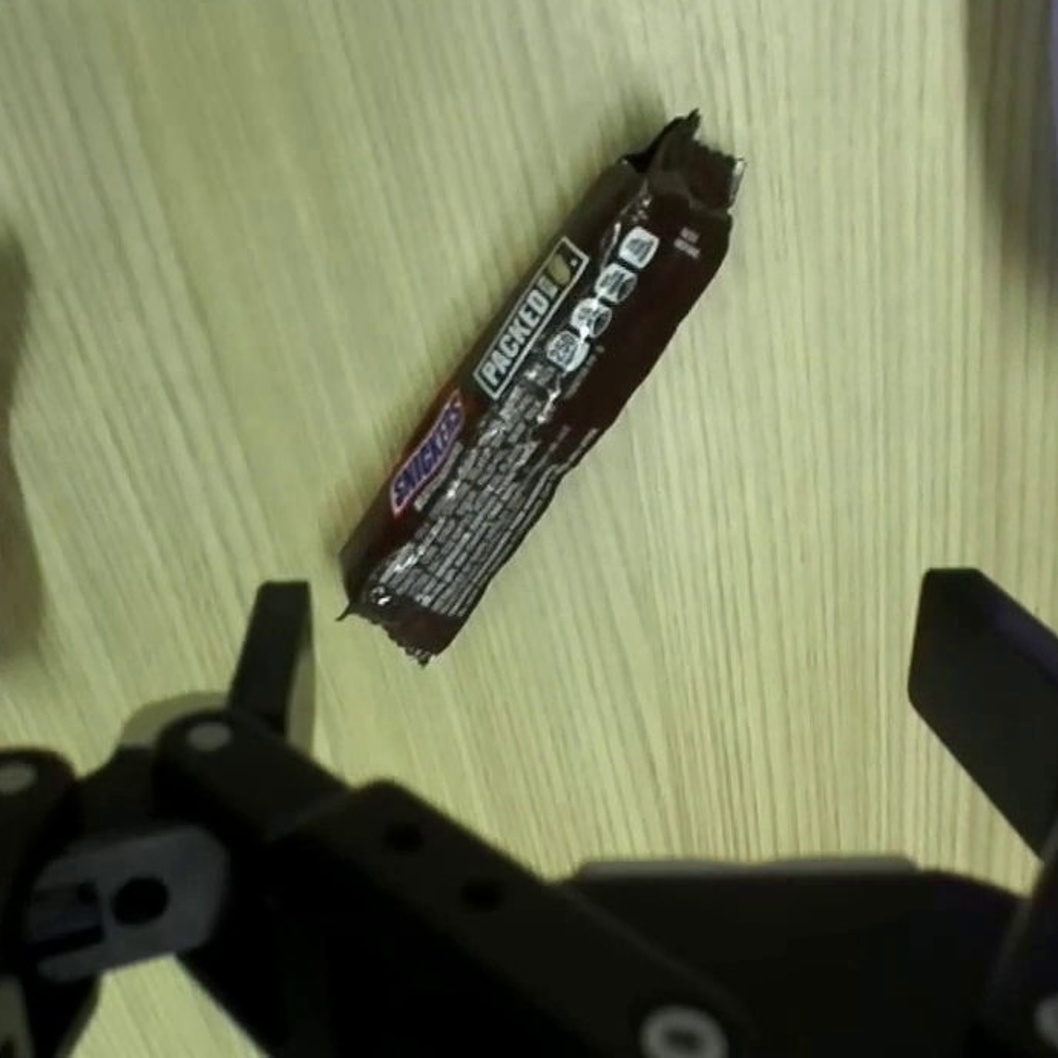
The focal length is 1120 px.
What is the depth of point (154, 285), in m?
0.256
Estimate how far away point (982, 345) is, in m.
0.274
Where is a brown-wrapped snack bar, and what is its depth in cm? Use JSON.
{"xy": [534, 396], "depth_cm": 24.5}
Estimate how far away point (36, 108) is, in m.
0.237
